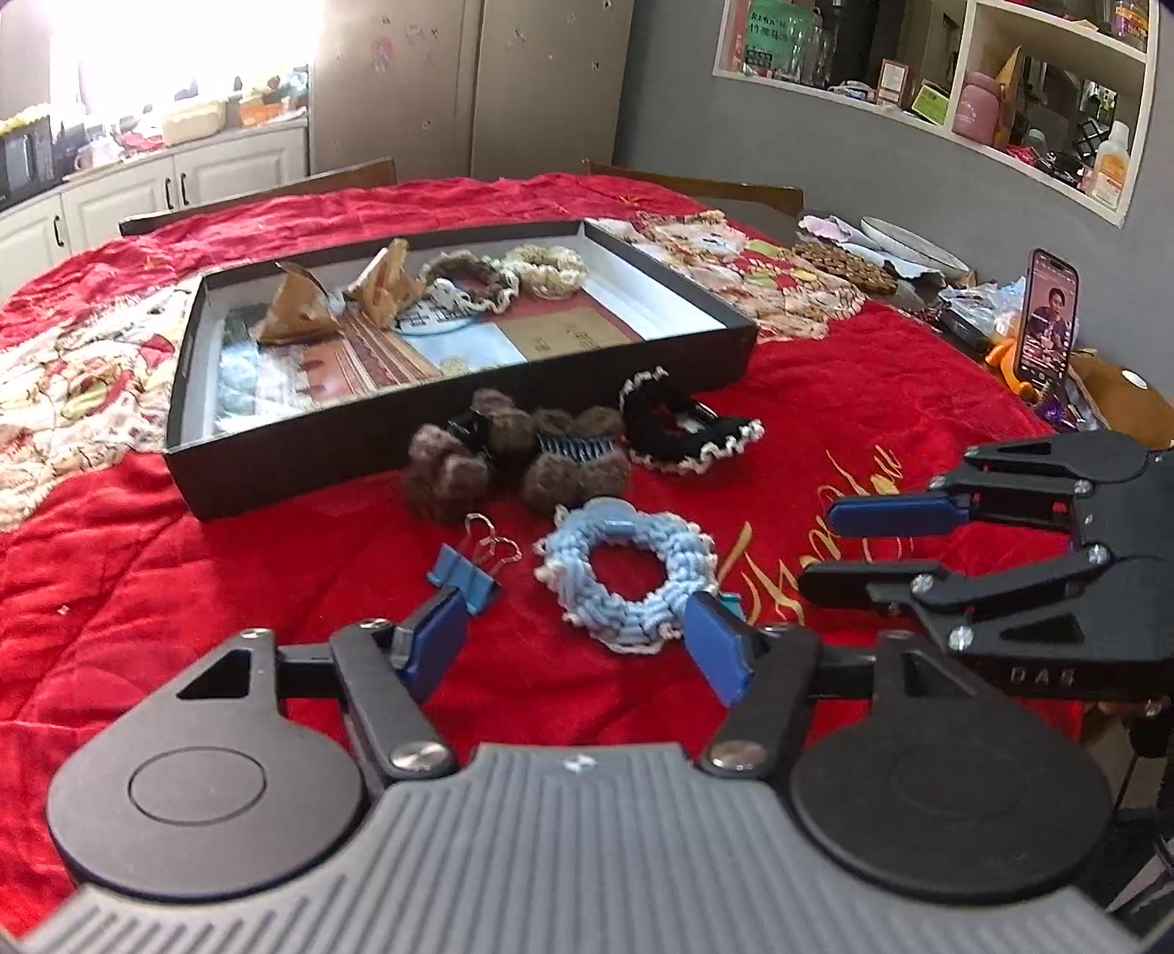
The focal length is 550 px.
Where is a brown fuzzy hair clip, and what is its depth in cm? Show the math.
Location: (572, 459)
Edge pixels: (408, 460), (617, 444)
Span in pixels = √((617 - 408)² + (460 - 444)²) = 210 px
Physical span ≈ 8.5 cm
Distance from the camera = focal length × physical span / span in pixels = 550 × 8.5 / 210 = 22.3 cm
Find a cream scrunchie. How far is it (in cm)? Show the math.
Location: (552, 273)
Edge pixels: (503, 269), (587, 275)
Span in pixels = √((587 - 503)² + (275 - 269)²) = 84 px
Physical span ≈ 6.1 cm
Distance from the camera = focal length × physical span / span in pixels = 550 × 6.1 / 84 = 39.9 cm
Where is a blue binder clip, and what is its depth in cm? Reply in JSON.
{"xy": [470, 568], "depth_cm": 19.4}
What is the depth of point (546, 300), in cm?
37.5
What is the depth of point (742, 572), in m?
0.215
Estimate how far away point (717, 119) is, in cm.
120.3
